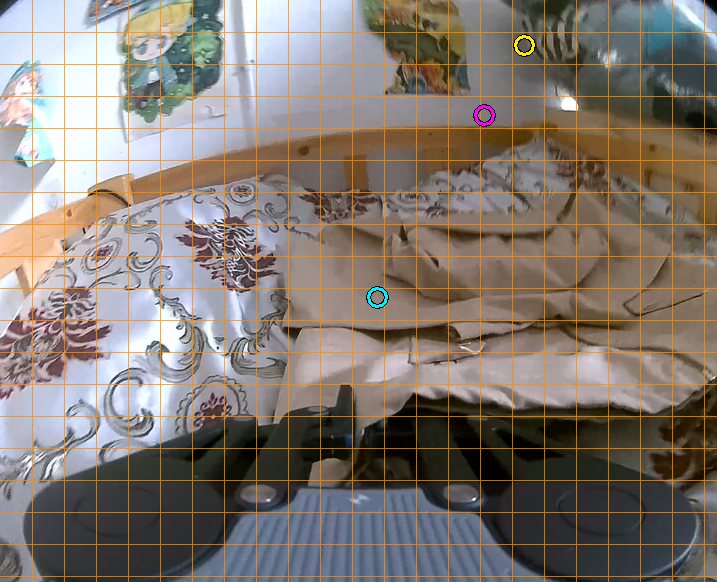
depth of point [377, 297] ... 40.6 centimetres
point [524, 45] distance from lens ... 72.9 centimetres
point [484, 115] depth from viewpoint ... 79.9 centimetres
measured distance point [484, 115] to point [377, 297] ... 69.6 centimetres
